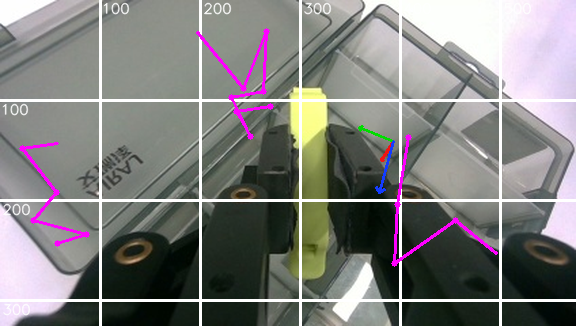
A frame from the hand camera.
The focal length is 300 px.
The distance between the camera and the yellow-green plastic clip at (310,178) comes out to 0.096 metres.
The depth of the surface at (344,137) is 0.093 metres.
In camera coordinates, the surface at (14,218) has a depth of 0.125 metres.
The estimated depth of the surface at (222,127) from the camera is 0.161 metres.
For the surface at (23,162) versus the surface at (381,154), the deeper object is the surface at (381,154).
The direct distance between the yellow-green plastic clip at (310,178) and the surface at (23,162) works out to 0.137 metres.
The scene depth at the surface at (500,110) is 0.163 metres.
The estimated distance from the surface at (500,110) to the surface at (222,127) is 0.155 metres.
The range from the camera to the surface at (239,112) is 0.167 metres.
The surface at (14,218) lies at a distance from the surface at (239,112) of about 0.112 metres.
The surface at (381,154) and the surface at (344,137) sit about 0.093 metres from each other.
